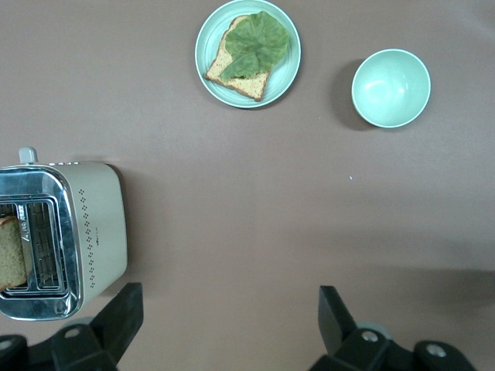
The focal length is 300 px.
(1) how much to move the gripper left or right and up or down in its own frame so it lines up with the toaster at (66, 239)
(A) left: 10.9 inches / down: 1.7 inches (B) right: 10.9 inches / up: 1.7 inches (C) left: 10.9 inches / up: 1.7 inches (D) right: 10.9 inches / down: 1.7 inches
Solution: A
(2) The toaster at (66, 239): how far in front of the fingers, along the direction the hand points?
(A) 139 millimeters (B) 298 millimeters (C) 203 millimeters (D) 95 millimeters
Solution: B
